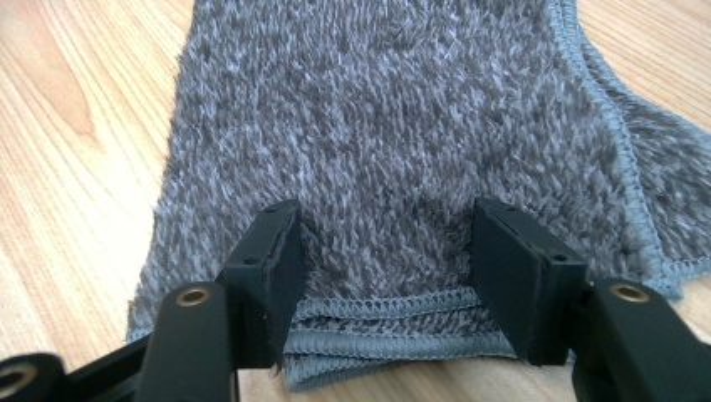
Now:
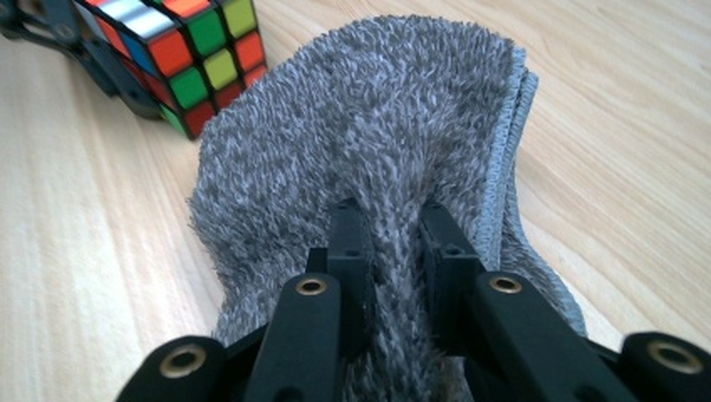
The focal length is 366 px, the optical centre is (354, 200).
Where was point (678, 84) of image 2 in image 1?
out of view
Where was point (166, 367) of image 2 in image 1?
on the gripper
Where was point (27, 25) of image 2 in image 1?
out of view
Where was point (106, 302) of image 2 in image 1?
out of view
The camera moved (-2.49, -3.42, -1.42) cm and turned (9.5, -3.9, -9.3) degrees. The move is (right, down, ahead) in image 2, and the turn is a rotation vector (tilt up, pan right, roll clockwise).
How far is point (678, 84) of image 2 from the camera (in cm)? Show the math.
Same point in image 1: out of view, so can't triangulate
Depth ≈ 21.6 cm
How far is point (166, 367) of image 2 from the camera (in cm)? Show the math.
Same point in image 1: it moves with the camera, so can't triangulate
Depth ≈ 5.5 cm
